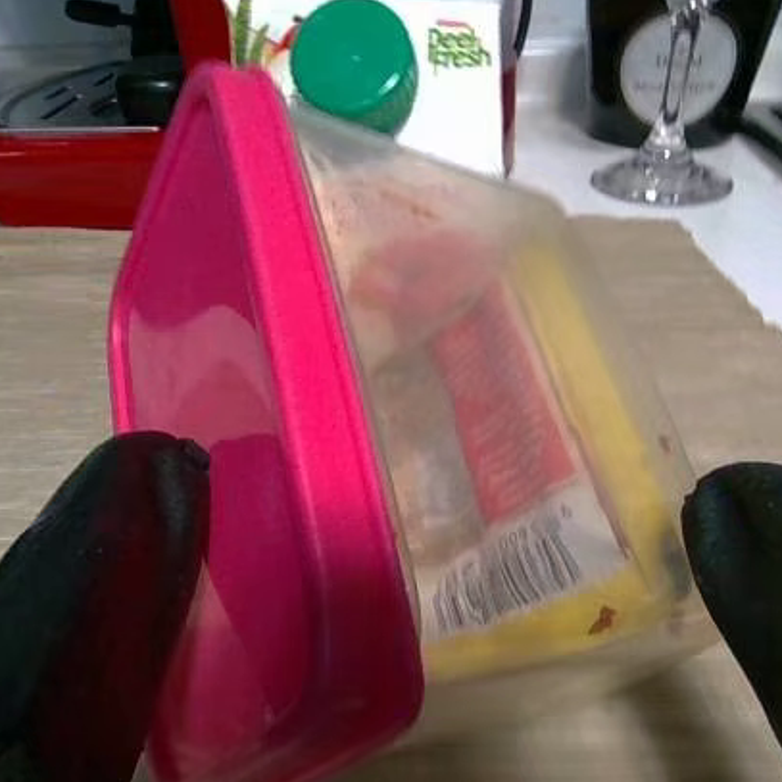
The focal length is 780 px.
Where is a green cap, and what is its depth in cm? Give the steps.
Position in the image: (358, 58)
Edges: (296, 36), (417, 81)
Apparent span = √((417 − 296)² + (81 − 36)²) = 129 px
Physical span ≈ 3.0 cm
Distance from the camera = focal length × physical span ÷ apparent span = 780 × 3.0 ÷ 129 = 18.1 cm
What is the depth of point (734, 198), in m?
0.363
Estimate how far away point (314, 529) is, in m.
0.076
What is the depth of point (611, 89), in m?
0.414
